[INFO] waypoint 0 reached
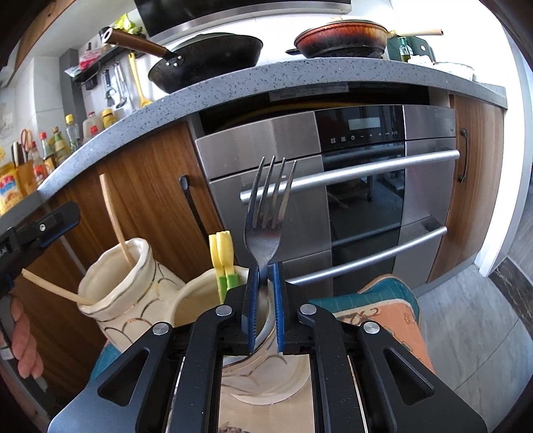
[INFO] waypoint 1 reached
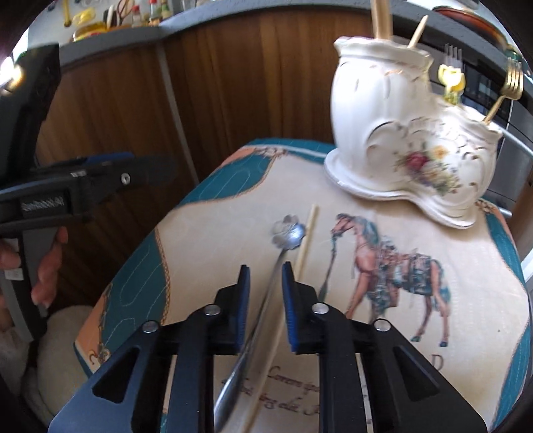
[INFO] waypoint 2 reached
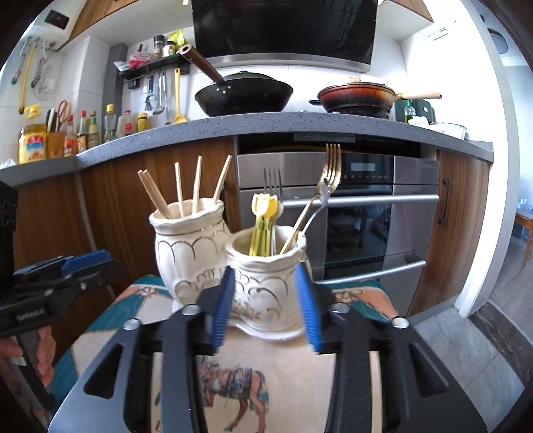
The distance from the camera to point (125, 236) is 45.9 centimetres.
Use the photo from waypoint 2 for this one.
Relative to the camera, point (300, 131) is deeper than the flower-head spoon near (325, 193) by 18.5 centimetres.
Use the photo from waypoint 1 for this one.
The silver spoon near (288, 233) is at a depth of 17.2 centimetres.
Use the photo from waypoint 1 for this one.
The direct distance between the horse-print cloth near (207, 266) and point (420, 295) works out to 16.8 centimetres.
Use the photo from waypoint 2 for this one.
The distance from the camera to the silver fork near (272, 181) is 44.0 centimetres.
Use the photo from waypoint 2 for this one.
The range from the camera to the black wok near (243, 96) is 54.7 centimetres.
